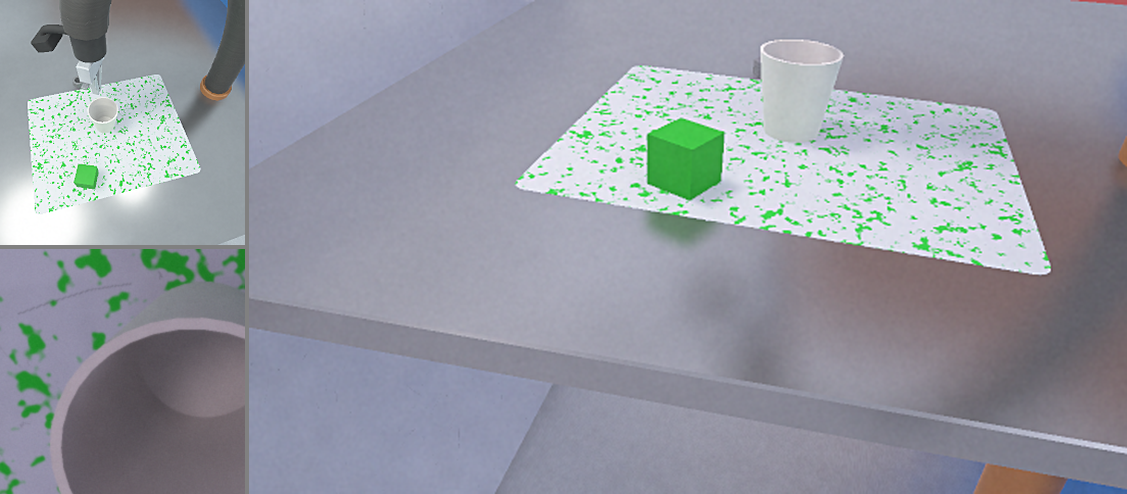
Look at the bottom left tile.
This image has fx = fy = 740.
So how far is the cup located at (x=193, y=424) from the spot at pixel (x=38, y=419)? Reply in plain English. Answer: The estimated distance from the spot at pixel (x=38, y=419) to the cup located at (x=193, y=424) is 6.0cm.
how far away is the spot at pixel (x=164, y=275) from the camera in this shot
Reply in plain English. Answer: The spot at pixel (x=164, y=275) appears at a camera distance of 25.9cm.
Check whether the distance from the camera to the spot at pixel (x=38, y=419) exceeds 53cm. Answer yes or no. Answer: no
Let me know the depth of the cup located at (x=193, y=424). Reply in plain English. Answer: The cup located at (x=193, y=424) appears at a camera distance of 26.8cm.
